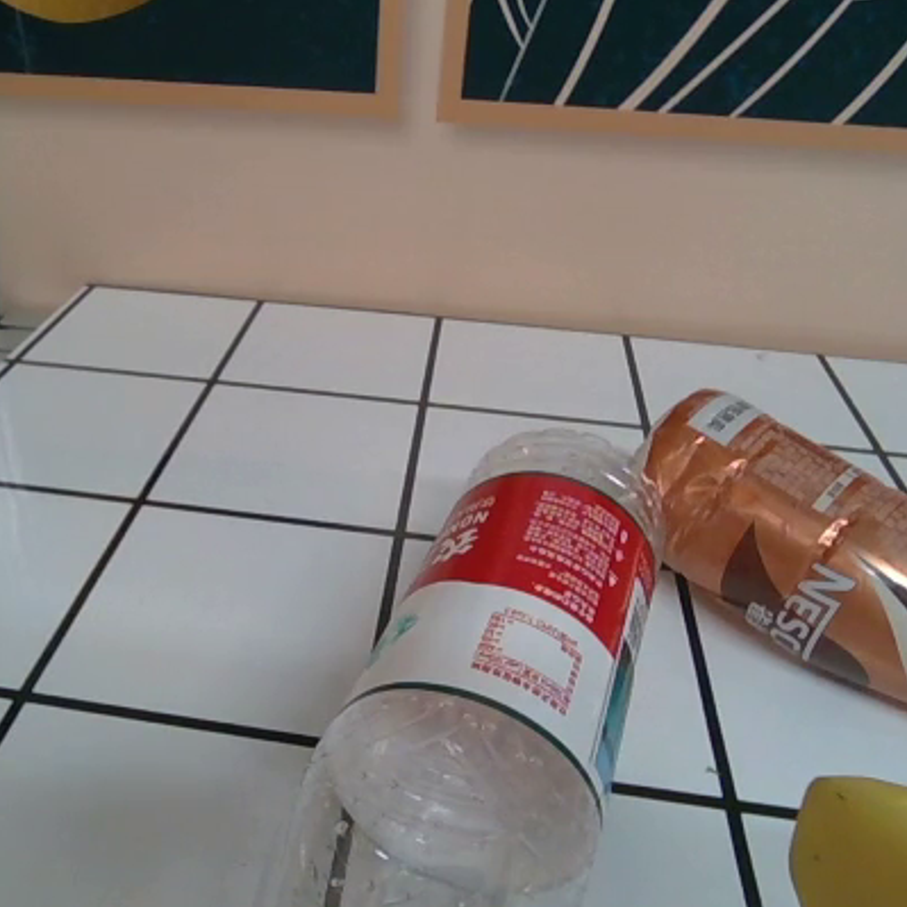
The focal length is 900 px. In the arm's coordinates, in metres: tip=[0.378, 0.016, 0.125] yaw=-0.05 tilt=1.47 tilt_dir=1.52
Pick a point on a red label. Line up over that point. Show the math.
Red label: pixel (537, 533)
Spot straight below the gripper: below the picture
Gap right in the picture ≈ 0.050 m
Gap up in the picture ≈ 0.128 m
Picture right, in the arm's axes = (cos(yaw), sin(yaw)) = (cos(-0.05), sin(-0.05)) = (0.999, -0.050)
Picture up, in the arm's axes = (-sin(yaw), cos(yaw)) = (0.050, 0.999)
Move = gap right × picture right + gap up × picture up = 0.050 × (0.999, -0.050) + 0.128 × (0.050, 0.999) = (0.056, 0.125) m
Target = tip + move = (0.378, 0.016) + (0.056, 0.125) = (0.434, 0.141) m
Distance to move = √(0.056² + 0.125²) = 0.137 m
Lined up already (within 0.02 m)? 0.137 ≥ 0.02, so no
